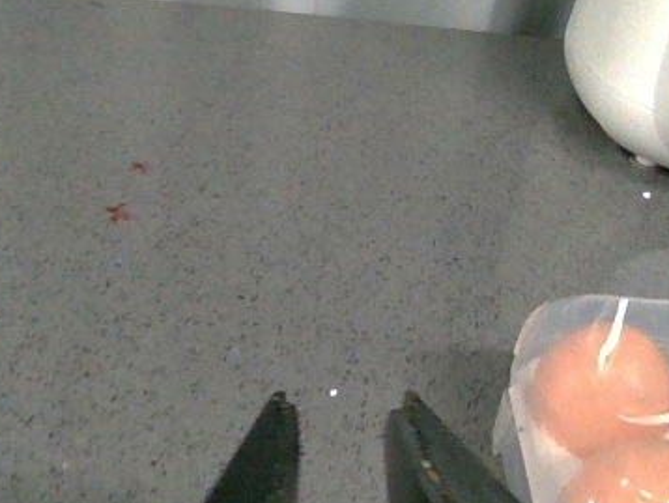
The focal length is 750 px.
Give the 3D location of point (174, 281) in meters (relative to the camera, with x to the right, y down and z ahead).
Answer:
(-0.071, 0.013, 0.326)

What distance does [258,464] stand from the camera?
0.081 meters

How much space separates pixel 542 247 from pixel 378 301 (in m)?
0.102

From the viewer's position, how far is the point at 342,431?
0.872 feet

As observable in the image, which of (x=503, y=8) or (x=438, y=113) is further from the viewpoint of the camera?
(x=503, y=8)

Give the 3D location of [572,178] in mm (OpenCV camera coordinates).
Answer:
(138, -43, 449)

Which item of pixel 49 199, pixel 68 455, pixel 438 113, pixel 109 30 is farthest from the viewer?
pixel 109 30

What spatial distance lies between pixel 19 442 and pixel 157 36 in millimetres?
423

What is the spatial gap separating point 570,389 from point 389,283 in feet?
0.435

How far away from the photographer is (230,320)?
30.9cm

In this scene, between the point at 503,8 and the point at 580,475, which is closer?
the point at 580,475

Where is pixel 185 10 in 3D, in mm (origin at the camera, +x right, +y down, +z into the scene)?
(-132, -213, 653)

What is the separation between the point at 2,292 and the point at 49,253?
0.108ft

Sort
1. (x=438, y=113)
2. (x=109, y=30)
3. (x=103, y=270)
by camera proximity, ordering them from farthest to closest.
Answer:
1. (x=109, y=30)
2. (x=438, y=113)
3. (x=103, y=270)

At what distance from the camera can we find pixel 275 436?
8.6 cm

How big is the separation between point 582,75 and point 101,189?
0.991ft

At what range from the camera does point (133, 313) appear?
30.6cm

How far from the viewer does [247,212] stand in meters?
0.381

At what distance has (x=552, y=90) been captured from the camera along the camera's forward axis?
1.861 ft

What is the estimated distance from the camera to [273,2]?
654 mm

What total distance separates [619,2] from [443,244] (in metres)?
0.188

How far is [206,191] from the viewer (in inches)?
15.53
